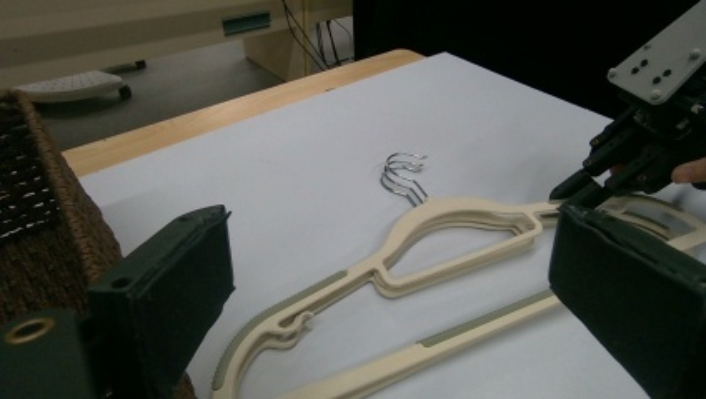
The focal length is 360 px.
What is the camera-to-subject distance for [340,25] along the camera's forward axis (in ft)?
6.441

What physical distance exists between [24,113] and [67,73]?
122.4cm

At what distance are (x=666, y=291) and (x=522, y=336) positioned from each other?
23.2 cm

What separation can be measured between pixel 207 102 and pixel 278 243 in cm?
159.9

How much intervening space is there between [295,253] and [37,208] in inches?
8.62

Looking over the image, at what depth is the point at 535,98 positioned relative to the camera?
55.9cm

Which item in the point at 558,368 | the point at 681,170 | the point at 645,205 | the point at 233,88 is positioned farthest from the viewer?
the point at 233,88

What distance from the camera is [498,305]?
285 millimetres

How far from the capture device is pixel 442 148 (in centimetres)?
44.5

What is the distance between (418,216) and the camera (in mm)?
342

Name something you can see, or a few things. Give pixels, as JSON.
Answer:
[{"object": "hangers", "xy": [450, 225]}]

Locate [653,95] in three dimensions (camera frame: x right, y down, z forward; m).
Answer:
(0.225, -0.078, 0.268)

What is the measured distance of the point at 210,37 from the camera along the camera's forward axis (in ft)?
4.609

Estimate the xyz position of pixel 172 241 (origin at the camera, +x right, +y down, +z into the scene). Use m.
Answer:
(-0.037, 0.009, 0.073)

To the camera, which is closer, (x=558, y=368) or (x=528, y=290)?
(x=558, y=368)

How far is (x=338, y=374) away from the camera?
0.783ft

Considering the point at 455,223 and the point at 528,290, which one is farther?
the point at 455,223

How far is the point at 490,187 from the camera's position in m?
0.395
